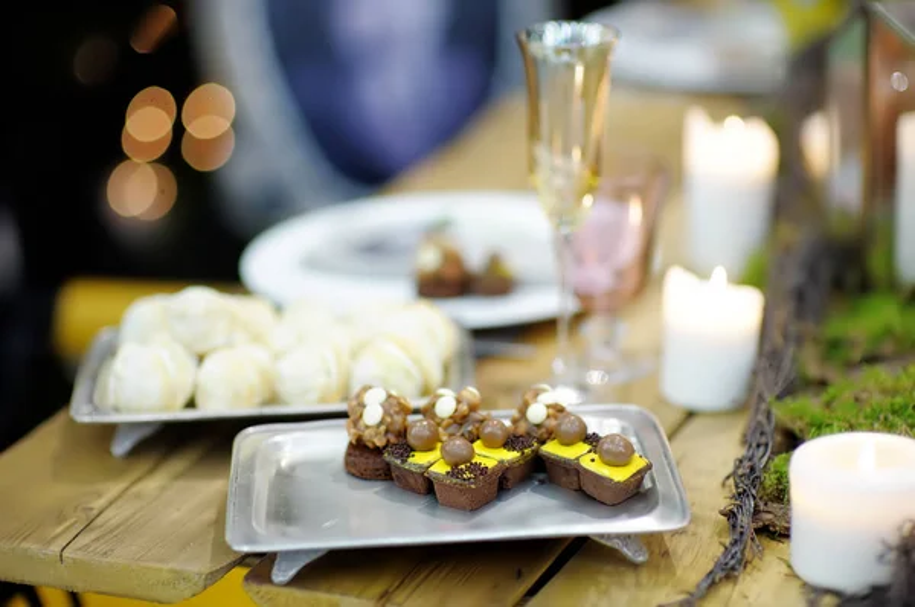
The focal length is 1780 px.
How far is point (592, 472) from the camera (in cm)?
99.0
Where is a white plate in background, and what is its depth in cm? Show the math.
Pixel: (389, 246)
Endpoints: (243, 255), (554, 255)
Size in the image = 554 - 243 = 311 px
Physical size ≈ 25.0 cm
Depth = focal length · physical size / size in the image = 1780 · 25.0 / 311 = 143.1 cm
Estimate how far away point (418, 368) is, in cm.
114.5
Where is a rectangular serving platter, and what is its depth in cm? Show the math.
Pixel: (386, 514)
Endpoints: (231, 496), (683, 491)
Size in the image = √((683 - 231)² + (496 - 491)²) = 452 px
Physical size ≈ 25.6 cm
Depth = focal length · physical size / size in the image = 1780 · 25.6 / 452 = 100.8 cm
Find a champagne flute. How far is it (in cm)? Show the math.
Pixel: (566, 147)
Endpoints: (566, 22), (566, 400)
Size in the image = 400 - 22 = 378 px
Physical size ≈ 24.2 cm
Depth = focal length · physical size / size in the image = 1780 · 24.2 / 378 = 114.0 cm
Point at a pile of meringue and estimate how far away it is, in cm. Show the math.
Pixel: (269, 351)
Endpoints: (104, 363), (455, 345)
Size in the image = √((455 - 104)² + (363 - 345)²) = 351 px
Physical size ≈ 22.7 cm
Depth = focal length · physical size / size in the image = 1780 · 22.7 / 351 = 115.1 cm
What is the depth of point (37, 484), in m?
1.11
